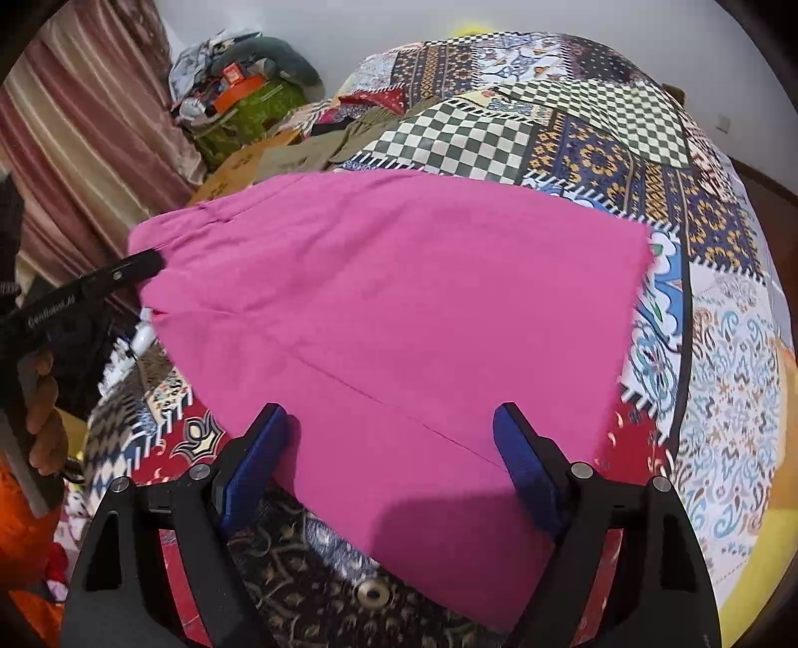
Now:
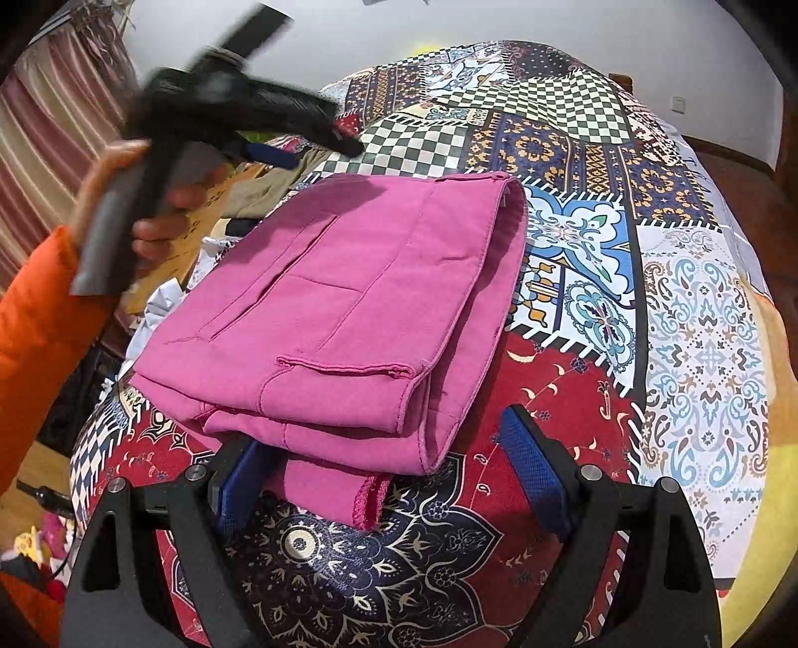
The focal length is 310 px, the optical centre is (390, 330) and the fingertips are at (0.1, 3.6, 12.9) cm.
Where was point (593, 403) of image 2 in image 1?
[642, 454]
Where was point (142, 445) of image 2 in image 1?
[177, 464]
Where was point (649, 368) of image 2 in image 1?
[684, 417]
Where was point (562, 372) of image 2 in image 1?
[621, 422]
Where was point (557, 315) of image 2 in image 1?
[620, 359]
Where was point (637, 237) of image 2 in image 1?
[689, 275]
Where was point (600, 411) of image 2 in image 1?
[647, 462]
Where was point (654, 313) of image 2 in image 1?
[697, 363]
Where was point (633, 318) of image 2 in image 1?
[677, 364]
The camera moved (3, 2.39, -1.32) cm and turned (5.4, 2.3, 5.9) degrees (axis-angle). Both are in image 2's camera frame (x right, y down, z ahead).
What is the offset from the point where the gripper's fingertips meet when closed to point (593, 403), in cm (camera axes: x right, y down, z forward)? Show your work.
Match in image 1: (642, 454)
Lens distortion: too large to triangulate
Estimated depth ~ 11.4 cm
Right of the camera ~ 9.1 cm
Down from the camera ~ 3.3 cm
Offset = (right, down, depth) - fingertips = (9.1, 3.3, 11.4) - (0.1, 3.6, 12.9) = (9.0, -0.3, -1.5) cm
Between the fingers? no
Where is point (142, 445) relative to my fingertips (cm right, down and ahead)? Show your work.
Match in image 1: (177, 464)
Lens distortion: significant, but it mostly cancels in the depth
Corrected for the turn = (177, 464) rotated by (-5.4, -2.3, -5.9) degrees = (164, 529)
Shift in y = 529 - 445 = 84 px
Pixels from centre = 529 - 330 = 199 px
Depth = (focal length * move down - pixels from centre * move ahead) / shift = (310 * 2.39 - 199 * (-1.32)) / 84 = (740.9 - (-262.68)) / 84 = 1003.58 / 84 = 11.9 cm
Right of the camera ~ -13.4 cm
Down from the camera ~ 6.3 cm
Offset = (right, down, depth) - fingertips = (-13.4, 6.3, 11.9) - (0.1, 3.6, 12.9) = (-13.5, 2.7, -1.0) cm
Between the fingers? no
